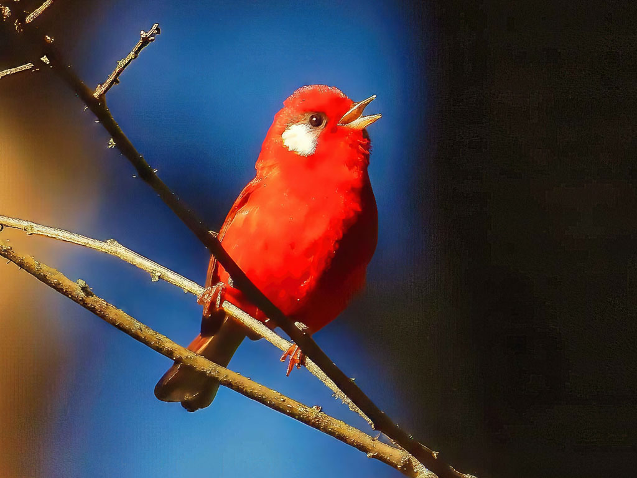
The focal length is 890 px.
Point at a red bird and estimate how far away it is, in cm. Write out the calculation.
Position in the image: (292, 233)
Opposite edges: (198, 408), (371, 98)
Size in pixels = √((371 − 198)² + (408 − 98)²) = 355 px
True size ≈ 11.8 cm
Depth = focal length × true size / size in pixels = 890 × 11.8 / 355 = 29.6 cm
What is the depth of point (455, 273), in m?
0.34
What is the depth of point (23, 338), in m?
0.31
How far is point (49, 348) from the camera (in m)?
0.31
